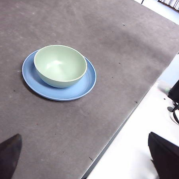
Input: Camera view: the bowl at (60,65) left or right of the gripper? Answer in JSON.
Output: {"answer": "left"}
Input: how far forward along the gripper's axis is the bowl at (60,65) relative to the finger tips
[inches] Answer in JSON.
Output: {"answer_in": 16.5}
